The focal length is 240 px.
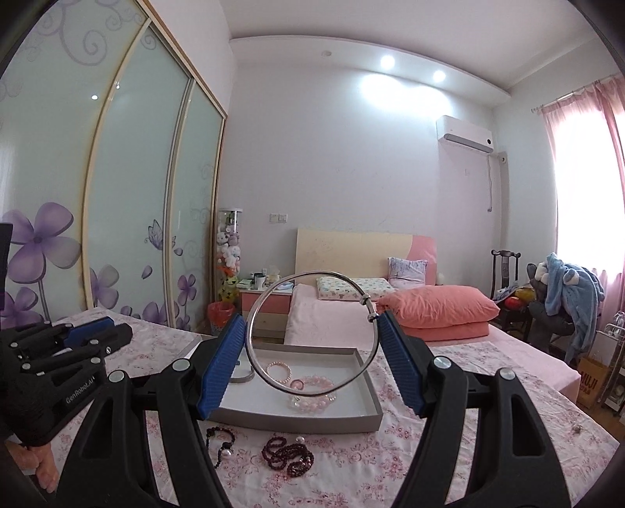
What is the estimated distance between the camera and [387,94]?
7.455 ft

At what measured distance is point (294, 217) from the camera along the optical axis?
236.9 centimetres

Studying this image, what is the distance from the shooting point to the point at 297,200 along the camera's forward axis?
7.734ft

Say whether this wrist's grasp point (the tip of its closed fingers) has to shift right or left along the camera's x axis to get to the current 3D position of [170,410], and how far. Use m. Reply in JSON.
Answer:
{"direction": "left", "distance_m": 0.043}

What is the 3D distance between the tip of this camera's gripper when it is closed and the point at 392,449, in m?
0.241

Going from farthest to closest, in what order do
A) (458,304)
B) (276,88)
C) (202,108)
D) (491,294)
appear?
(276,88) > (491,294) > (202,108) > (458,304)

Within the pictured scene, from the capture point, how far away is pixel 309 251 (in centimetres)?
231.8

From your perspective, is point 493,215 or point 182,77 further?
point 493,215

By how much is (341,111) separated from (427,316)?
2214 mm

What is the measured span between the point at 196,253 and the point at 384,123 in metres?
2.352

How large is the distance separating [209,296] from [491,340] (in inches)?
96.59

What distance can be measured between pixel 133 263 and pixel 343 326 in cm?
133.5

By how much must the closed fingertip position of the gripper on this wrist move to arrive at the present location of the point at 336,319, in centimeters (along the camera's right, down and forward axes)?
(15.0, 38.4, 136.5)

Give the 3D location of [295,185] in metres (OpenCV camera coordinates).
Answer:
(-0.173, -0.679, 2.346)

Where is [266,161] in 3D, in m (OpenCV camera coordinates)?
(-0.470, -0.940, 2.321)

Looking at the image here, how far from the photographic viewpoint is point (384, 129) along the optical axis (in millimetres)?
2310

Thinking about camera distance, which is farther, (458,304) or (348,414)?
(458,304)

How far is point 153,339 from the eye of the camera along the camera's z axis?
43.8cm

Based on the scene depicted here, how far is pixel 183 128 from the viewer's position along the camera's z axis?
1.470 meters

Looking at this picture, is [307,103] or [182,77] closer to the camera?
[182,77]

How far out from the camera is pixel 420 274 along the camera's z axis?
87.39 inches

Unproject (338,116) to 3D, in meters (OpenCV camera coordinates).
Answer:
(0.276, -1.480, 2.291)

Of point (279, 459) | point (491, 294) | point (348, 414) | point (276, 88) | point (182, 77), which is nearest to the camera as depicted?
point (279, 459)

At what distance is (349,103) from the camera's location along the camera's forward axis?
2279 millimetres

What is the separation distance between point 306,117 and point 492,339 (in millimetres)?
2566

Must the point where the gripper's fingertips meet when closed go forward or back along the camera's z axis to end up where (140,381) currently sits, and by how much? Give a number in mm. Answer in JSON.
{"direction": "back", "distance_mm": 65}

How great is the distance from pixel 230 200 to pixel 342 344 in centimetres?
184.0
